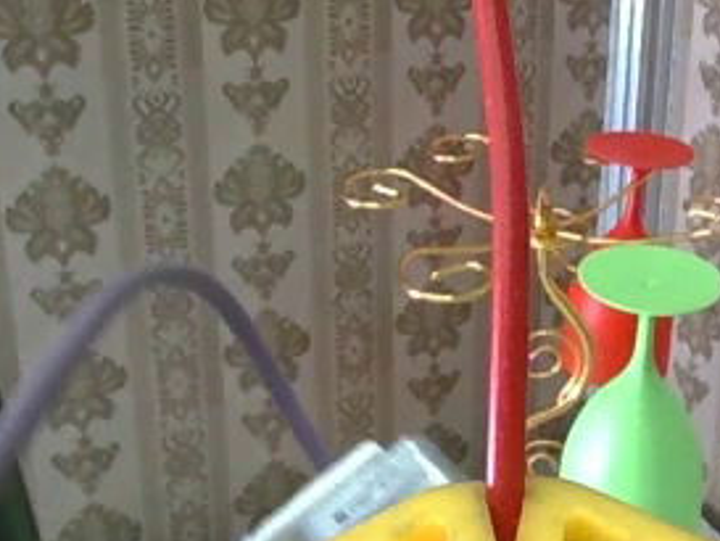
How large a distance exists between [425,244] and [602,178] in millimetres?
169

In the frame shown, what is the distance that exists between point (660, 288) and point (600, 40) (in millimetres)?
377

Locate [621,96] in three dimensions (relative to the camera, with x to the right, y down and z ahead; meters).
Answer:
(0.217, -0.144, 0.831)

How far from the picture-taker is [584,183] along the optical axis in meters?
0.88

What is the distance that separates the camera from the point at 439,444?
3.057 ft

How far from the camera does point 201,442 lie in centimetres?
84.9

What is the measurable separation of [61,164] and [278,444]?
11.51 inches

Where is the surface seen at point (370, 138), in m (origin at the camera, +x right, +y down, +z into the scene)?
(0.009, -0.102, 0.796)

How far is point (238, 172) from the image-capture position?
2.534 ft

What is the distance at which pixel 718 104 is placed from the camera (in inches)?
30.45

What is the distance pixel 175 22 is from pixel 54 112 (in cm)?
10.0

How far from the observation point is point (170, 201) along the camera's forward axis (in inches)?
30.04

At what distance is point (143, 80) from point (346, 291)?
0.23 meters

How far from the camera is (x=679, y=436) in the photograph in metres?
0.54

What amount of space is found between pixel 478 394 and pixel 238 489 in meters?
0.22

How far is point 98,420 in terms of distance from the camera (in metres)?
0.81

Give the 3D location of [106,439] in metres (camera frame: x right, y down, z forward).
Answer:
(-0.186, 0.123, 0.821)

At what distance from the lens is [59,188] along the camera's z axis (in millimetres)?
734
